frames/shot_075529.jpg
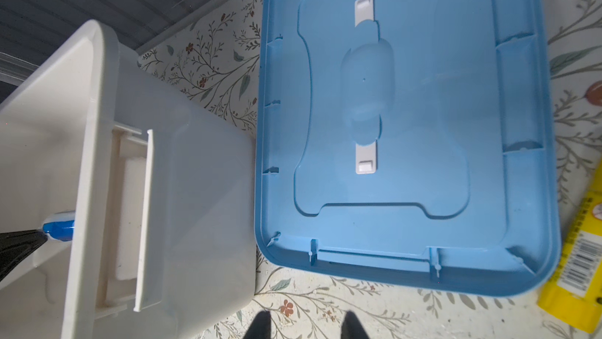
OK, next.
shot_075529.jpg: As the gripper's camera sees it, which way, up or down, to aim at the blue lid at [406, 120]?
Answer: up
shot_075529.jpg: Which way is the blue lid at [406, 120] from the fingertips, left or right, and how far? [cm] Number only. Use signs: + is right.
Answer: 8.9
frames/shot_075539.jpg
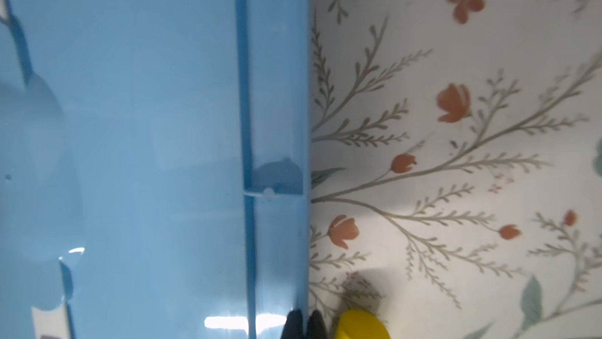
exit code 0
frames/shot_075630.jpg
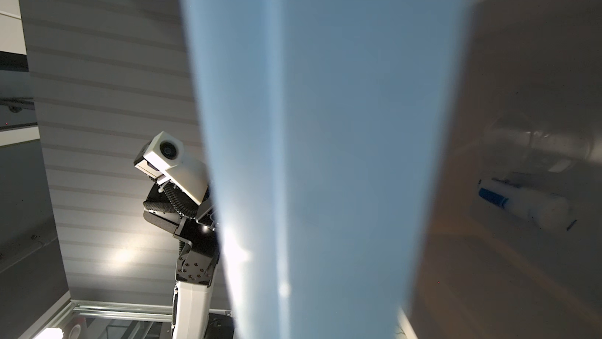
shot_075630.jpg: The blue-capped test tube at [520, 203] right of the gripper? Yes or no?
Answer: Yes.
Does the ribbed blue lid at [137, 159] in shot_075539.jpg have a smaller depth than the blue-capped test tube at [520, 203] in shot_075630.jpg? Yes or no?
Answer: Yes.
